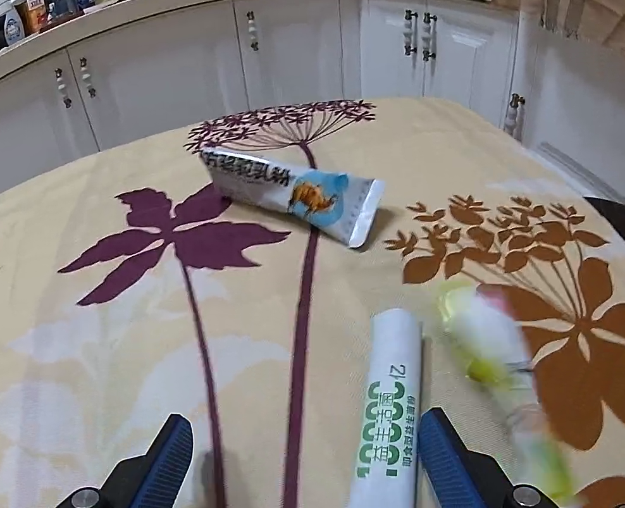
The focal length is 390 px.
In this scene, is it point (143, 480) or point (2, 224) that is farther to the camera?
point (2, 224)

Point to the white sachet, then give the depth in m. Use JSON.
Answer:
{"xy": [384, 453], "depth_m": 0.104}

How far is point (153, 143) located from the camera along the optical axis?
0.33 metres

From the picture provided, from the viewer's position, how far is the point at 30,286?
19.2cm

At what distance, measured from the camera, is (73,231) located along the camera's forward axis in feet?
0.76

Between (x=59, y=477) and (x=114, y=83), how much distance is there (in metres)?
1.02

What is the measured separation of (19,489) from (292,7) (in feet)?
3.69

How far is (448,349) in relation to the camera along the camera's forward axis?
143 millimetres

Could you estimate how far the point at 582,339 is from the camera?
140mm

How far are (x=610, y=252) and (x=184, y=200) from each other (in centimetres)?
26.7

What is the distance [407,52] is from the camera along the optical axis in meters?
0.82

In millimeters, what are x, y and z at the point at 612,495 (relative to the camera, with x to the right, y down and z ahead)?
(110, 79, 87)

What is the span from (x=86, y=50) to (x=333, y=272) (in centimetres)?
99.0

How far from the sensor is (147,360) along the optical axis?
0.483ft

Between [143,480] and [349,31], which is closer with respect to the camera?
[143,480]

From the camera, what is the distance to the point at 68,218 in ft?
0.81

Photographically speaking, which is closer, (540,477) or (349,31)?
(540,477)

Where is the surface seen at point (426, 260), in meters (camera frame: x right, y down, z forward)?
(0.055, 0.002, 0.181)
